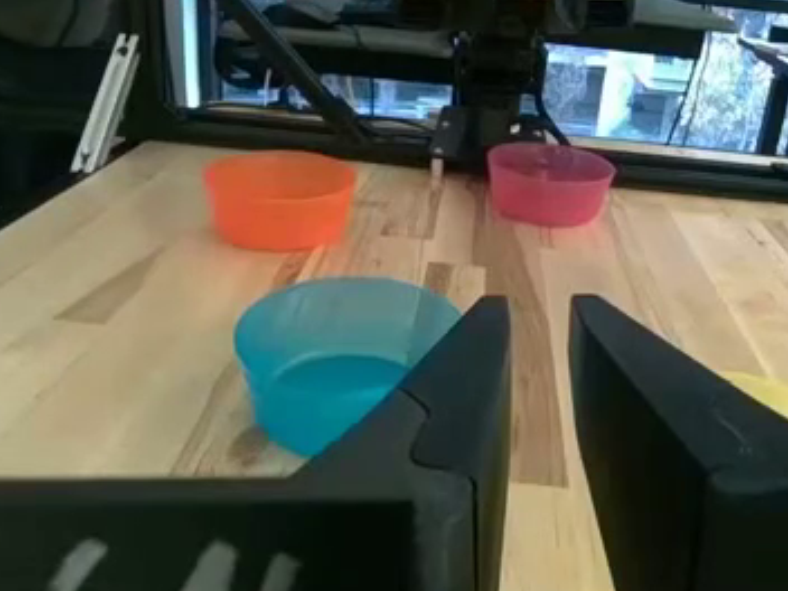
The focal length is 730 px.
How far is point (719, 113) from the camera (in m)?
3.457
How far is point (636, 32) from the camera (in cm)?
113.7
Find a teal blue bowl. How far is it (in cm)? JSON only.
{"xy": [339, 334], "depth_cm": 41.2}
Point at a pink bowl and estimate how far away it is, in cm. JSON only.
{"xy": [563, 202], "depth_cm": 64.6}
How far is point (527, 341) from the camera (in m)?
0.467
